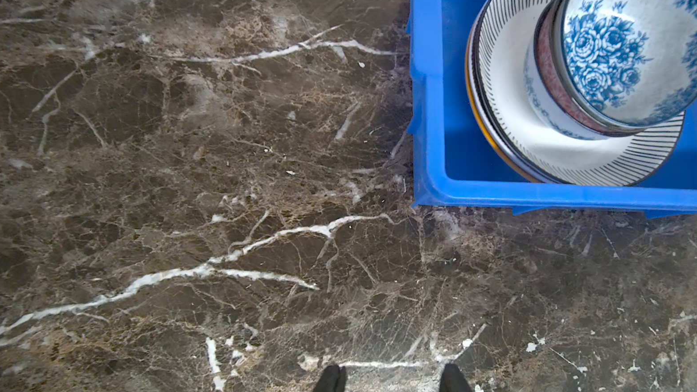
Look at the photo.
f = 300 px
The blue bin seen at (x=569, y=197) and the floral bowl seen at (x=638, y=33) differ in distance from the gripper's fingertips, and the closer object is the blue bin.
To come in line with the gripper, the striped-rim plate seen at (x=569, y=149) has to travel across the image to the left.
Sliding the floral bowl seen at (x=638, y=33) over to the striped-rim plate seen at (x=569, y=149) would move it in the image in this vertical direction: down.
